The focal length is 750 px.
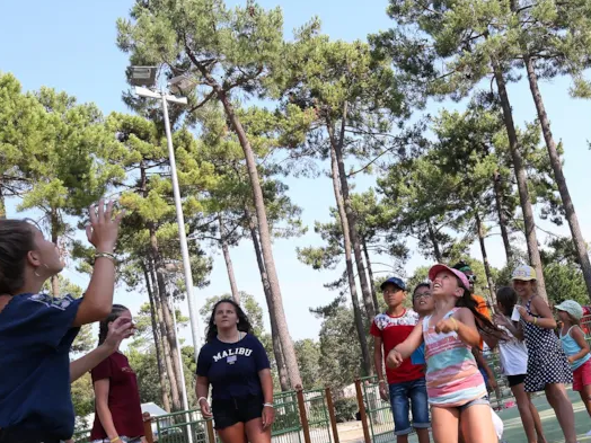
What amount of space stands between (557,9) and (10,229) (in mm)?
22088

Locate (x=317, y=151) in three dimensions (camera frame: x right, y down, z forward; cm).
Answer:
(103, -321, 3429)

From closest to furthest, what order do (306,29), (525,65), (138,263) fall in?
(525,65)
(306,29)
(138,263)

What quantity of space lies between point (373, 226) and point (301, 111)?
10667mm

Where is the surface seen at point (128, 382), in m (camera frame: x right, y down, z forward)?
(-1.23, 1.20, 5.84)

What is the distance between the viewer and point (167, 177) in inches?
1426

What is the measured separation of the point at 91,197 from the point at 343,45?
40.7 ft

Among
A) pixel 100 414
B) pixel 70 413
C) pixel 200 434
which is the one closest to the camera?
pixel 70 413

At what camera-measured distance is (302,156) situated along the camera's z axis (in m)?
34.8

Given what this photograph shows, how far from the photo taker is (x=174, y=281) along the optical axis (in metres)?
50.7

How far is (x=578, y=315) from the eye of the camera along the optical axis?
7.45 m

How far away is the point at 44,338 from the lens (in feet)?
8.27

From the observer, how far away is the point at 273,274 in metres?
25.9

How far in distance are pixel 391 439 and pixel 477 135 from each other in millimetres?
22015

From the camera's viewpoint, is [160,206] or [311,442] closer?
[311,442]

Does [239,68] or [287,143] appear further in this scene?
[287,143]

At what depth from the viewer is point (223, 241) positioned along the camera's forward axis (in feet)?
140

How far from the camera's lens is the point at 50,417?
2496 millimetres

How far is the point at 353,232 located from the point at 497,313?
23955 mm

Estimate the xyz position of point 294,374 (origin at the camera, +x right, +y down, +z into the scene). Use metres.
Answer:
(0.02, 5.10, 25.36)

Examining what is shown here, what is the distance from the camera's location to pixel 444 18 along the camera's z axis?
22.2 meters

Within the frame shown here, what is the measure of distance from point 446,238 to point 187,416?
31.9 m

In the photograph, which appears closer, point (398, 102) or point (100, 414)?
point (100, 414)
